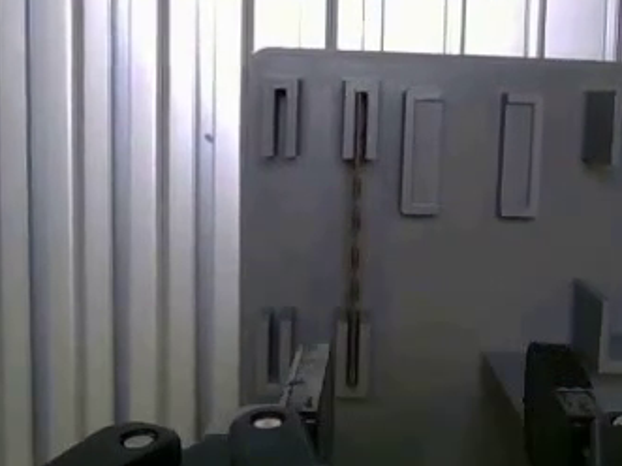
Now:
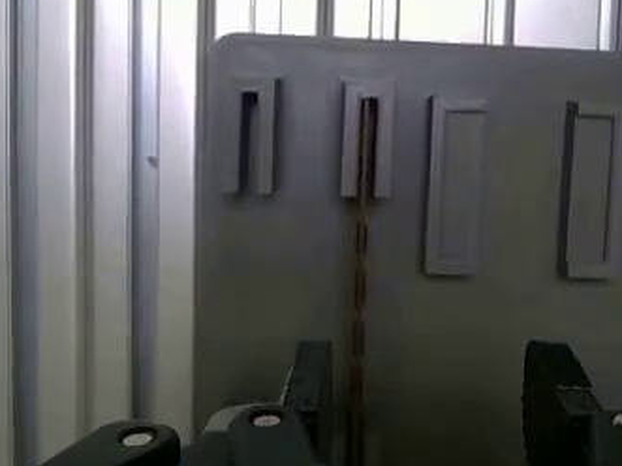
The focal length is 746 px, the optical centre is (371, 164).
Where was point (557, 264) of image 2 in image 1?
[495, 207]
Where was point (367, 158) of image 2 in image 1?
[360, 133]
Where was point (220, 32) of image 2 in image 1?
[257, 47]
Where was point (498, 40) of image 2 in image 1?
[454, 49]
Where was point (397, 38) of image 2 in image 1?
[381, 49]
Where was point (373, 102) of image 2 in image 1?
[364, 94]
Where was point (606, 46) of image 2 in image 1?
[531, 52]
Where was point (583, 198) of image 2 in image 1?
[512, 160]
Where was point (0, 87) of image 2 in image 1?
[104, 86]
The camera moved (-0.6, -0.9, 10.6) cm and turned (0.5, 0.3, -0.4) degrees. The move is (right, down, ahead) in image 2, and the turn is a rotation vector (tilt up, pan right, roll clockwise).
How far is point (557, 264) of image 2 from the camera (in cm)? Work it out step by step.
Same point in image 1: (495, 207)
Lens distortion: small
Corrected for the turn = (495, 207) rotated by (-0.5, -0.3, 0.4) degrees = (491, 214)
Shift in x = 491 − 557 = -66 px
Pixels from centre = 491 − 371 = 120 px
Depth = (focal length × move right − pixels from centre × move ahead) ÷ shift = (746 × (-0.6) − 120 × 10.6) ÷ (-66) = (-447.6 − 1272) ÷ (-66) = -1719.6 ÷ (-66) = 26.1 cm
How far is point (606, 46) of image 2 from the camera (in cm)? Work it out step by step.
Same point in image 1: (531, 52)
Lens distortion: small
Corrected for the turn = (531, 52) rotated by (-0.5, -0.3, 0.4) degrees = (527, 60)
Shift in x = 527 − 606 = -79 px
Pixels from centre = 527 − 371 = 156 px
Depth = (focal length × move right − pixels from centre × move ahead) ÷ shift = (746 × (-0.6) − 156 × 10.6) ÷ (-79) = (-447.6 − 1653.6) ÷ (-79) = -2101.2 ÷ (-79) = 26.6 cm
